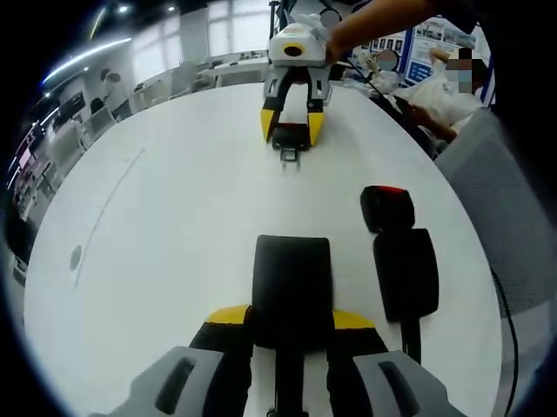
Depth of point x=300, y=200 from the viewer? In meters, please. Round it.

The camera is separated from point x=300, y=200 by 0.19 meters.

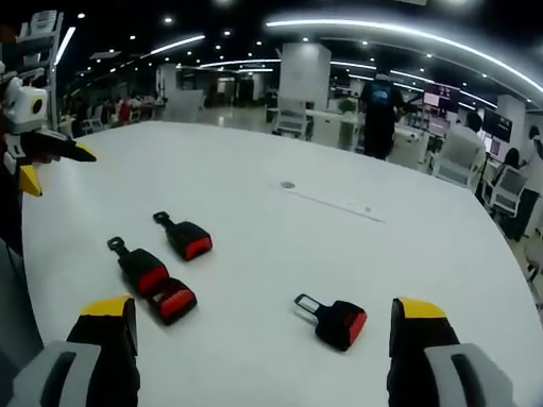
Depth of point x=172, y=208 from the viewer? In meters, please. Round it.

The camera is separated from point x=172, y=208 by 0.46 meters.

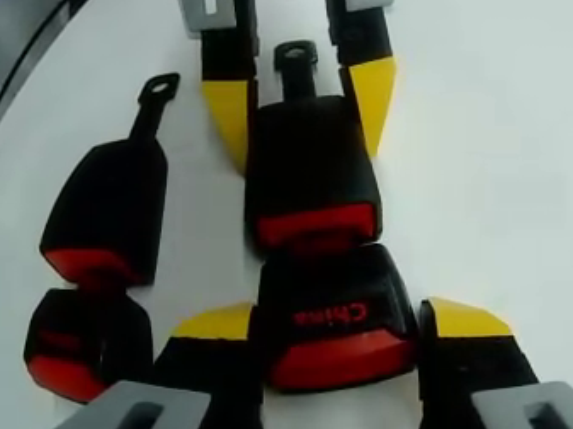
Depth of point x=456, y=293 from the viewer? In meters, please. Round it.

The camera is separated from point x=456, y=293 by 0.13 meters.

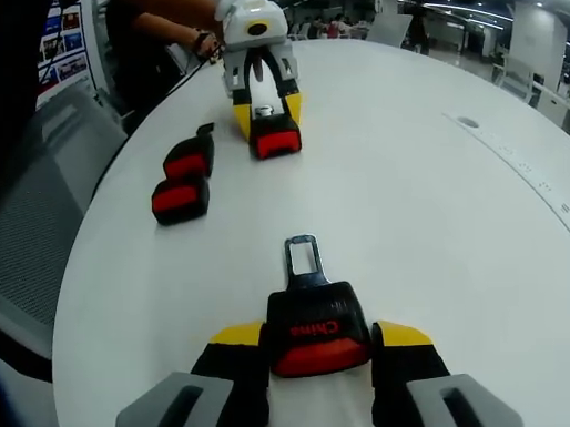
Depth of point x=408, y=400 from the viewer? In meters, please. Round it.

The camera is separated from point x=408, y=400 by 0.04 meters.

